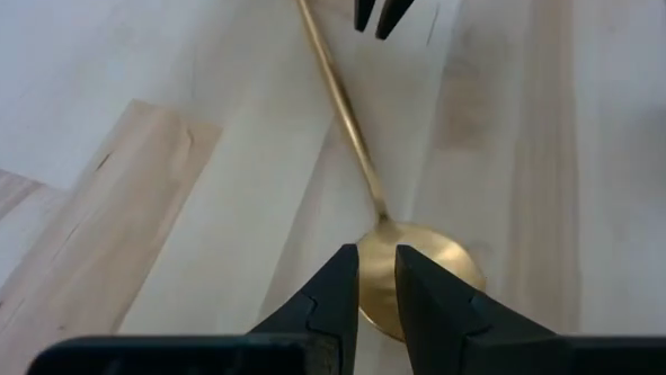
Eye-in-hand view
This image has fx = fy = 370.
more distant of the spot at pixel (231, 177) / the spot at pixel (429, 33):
the spot at pixel (429, 33)
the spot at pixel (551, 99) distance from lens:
7.9 inches
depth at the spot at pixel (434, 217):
6.4 inches
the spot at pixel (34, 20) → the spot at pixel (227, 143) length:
4.4 inches
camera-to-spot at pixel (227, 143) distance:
6.5 inches
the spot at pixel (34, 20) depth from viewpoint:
7.0 inches
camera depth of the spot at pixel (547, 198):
6.8 inches
